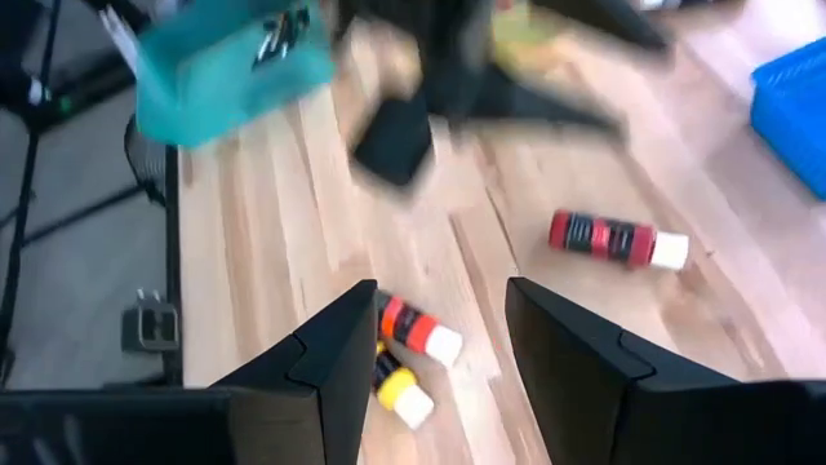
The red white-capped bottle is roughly 34 millimeters across.
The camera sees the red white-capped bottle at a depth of 329 millimeters.
